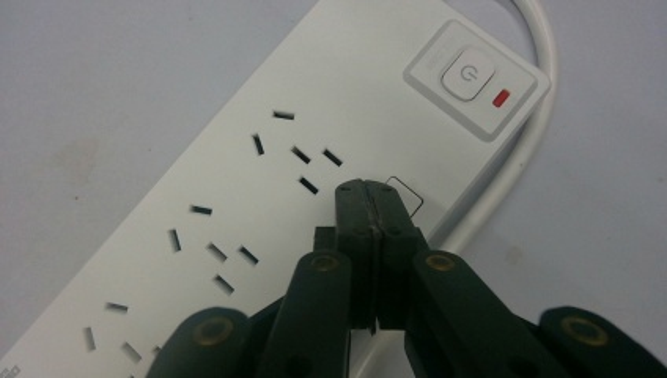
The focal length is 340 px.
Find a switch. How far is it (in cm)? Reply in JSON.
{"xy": [469, 74], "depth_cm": 11.7}
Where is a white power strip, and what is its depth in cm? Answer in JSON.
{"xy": [390, 95], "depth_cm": 12.0}
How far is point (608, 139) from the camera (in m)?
0.136
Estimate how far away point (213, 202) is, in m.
0.121
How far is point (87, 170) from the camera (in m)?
0.153
